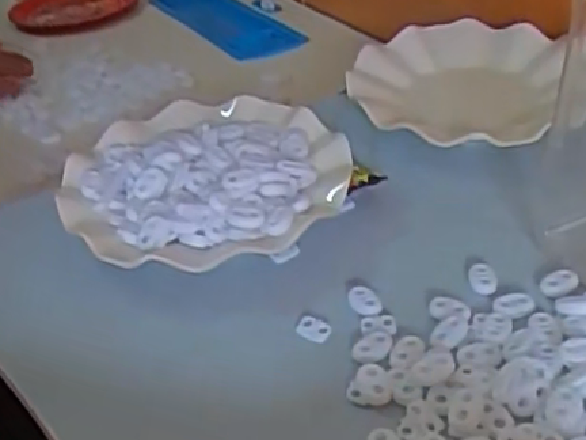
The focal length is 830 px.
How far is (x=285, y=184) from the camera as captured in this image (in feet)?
1.715

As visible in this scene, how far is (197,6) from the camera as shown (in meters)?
1.169

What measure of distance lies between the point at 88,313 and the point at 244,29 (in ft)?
2.309

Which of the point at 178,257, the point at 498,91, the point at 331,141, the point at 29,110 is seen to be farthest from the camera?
the point at 29,110

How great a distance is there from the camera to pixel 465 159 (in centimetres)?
55.6

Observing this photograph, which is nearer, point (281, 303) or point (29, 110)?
point (281, 303)

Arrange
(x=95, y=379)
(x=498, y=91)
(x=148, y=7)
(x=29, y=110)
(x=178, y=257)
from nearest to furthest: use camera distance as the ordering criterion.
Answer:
1. (x=95, y=379)
2. (x=178, y=257)
3. (x=498, y=91)
4. (x=29, y=110)
5. (x=148, y=7)

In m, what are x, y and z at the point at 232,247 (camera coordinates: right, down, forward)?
(-0.035, 0.016, 0.482)

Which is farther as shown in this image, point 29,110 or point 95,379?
point 29,110

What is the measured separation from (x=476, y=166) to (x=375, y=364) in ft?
0.646

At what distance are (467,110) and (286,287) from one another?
0.931 feet

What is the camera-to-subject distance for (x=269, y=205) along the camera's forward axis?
50.4 cm

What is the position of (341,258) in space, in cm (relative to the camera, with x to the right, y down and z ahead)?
(2.8, 2.3, 49.0)

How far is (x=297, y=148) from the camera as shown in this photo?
0.551 metres

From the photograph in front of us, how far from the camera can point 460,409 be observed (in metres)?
0.376

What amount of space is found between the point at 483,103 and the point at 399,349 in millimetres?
309

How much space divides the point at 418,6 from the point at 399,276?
0.704 m

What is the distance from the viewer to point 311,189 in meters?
0.513

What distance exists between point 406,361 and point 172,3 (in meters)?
0.882

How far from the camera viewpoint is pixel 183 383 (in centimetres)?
42.3

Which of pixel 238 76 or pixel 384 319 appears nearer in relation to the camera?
pixel 384 319

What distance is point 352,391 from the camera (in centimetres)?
40.1

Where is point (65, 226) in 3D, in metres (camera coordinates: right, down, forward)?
(-0.138, 0.004, 0.510)
